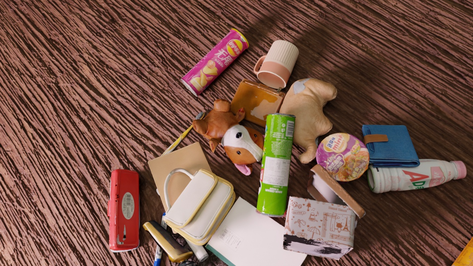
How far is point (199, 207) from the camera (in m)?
0.794
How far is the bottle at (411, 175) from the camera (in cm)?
75.9
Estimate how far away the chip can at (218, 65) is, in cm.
96.8
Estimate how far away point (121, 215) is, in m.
0.831
